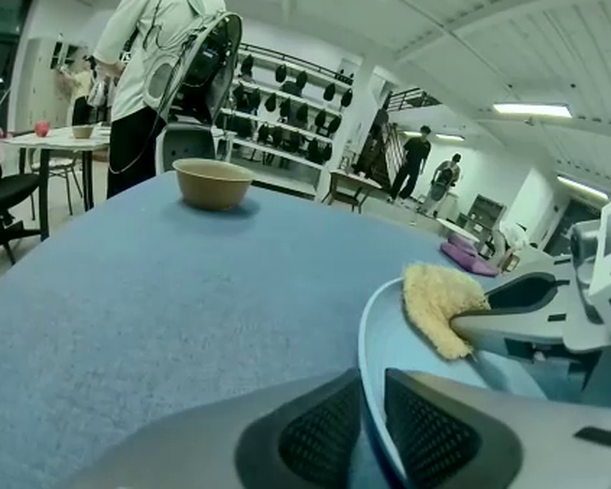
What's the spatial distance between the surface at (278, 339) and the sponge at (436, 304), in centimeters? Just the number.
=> 13.2
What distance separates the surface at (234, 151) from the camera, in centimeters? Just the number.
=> 341.6
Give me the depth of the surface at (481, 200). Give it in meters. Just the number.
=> 3.434
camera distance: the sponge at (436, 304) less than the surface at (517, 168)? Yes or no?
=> yes
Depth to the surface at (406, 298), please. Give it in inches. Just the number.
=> 6.5
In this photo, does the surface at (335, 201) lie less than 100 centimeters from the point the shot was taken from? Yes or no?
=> no
